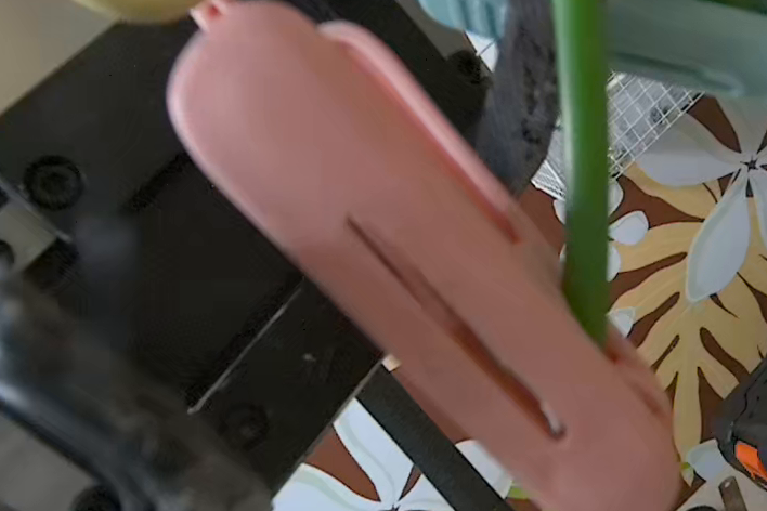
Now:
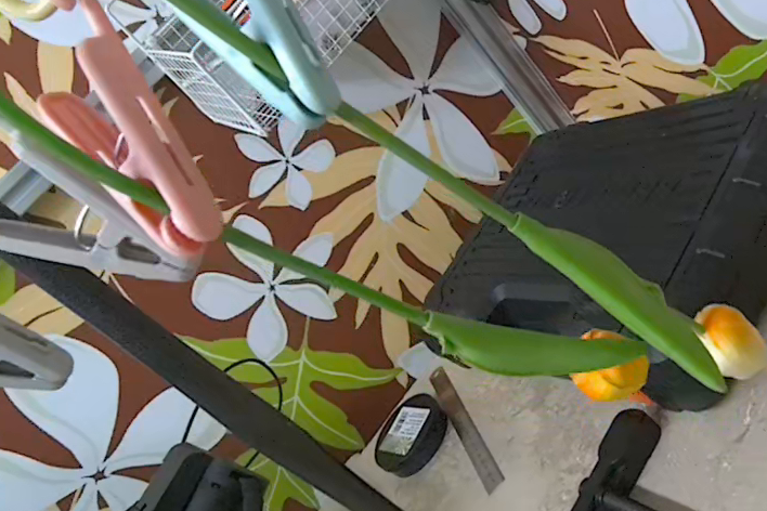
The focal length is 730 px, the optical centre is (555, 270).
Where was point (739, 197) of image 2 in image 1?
out of view
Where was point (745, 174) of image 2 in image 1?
out of view
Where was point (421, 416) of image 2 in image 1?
out of view
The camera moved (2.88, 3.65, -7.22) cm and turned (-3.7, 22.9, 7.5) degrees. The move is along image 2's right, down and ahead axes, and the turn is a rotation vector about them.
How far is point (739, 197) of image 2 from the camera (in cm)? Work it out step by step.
In image 1: out of view, so can't triangulate
Depth by eye ~ 54.7 cm
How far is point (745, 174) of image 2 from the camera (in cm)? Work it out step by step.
In image 1: out of view, so can't triangulate
Depth by eye ~ 55.6 cm
